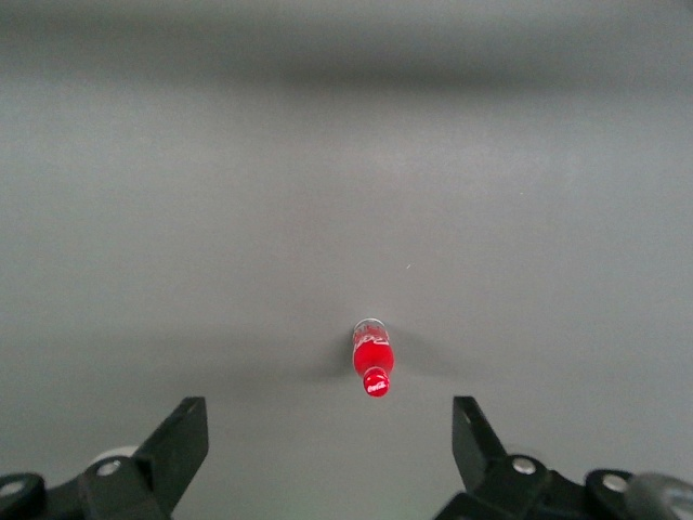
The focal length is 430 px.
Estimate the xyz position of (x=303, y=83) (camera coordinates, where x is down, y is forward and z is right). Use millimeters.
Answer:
(-234, 583, -67)

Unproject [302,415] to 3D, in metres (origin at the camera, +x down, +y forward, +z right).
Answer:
(0.240, 0.650, -0.076)

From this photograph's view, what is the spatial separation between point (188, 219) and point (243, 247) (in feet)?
0.277

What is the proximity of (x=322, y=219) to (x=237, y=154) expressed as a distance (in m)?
0.147

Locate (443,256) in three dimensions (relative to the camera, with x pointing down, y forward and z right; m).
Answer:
(-0.001, 0.618, 0.130)

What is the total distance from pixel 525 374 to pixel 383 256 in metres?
0.279

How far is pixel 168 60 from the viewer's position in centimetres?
57.6

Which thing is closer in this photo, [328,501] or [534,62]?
[534,62]

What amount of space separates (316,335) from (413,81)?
381 mm

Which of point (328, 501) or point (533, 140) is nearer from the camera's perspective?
point (533, 140)

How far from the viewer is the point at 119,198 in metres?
0.603

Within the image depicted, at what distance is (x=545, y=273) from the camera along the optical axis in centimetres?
62.0

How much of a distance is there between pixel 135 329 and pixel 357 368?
1.082 ft

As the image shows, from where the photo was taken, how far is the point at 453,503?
0.281 feet

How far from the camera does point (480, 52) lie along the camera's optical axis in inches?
22.79

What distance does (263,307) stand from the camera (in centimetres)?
62.5

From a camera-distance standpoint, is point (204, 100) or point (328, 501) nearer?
point (204, 100)

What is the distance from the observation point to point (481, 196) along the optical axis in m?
0.606

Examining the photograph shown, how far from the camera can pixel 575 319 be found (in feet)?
2.071

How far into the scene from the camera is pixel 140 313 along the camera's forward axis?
62.6cm

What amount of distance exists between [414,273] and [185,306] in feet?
1.096
